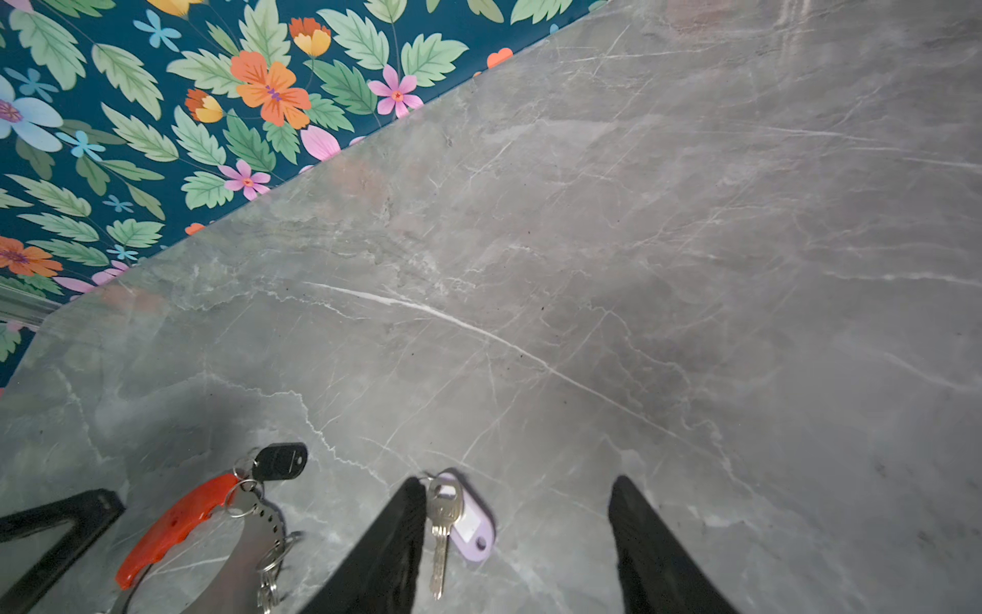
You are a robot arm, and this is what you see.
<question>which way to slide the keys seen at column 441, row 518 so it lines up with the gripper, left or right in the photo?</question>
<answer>right</answer>
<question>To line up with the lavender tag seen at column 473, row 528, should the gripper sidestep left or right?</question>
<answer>left</answer>
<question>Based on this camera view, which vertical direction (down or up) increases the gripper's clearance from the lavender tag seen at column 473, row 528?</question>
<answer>up</answer>
